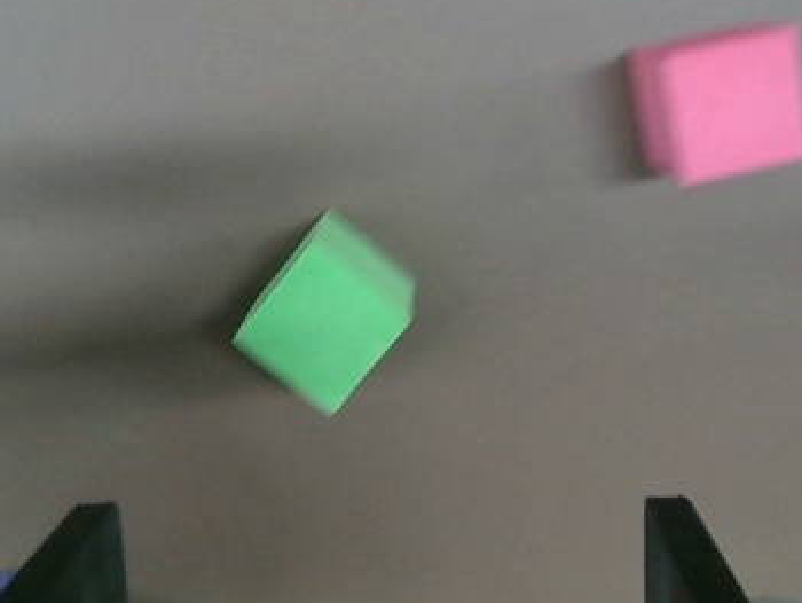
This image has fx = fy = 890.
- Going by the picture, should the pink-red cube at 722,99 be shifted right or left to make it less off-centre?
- left
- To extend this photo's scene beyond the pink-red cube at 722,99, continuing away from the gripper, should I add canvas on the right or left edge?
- right
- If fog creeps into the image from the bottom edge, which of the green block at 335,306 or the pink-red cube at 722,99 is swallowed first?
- the green block
